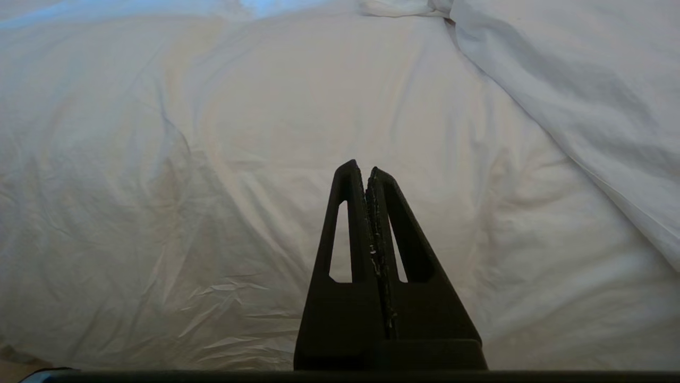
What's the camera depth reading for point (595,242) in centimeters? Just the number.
29.1
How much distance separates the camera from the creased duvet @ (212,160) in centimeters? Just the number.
33.0
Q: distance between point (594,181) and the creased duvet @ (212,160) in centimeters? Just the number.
34.5
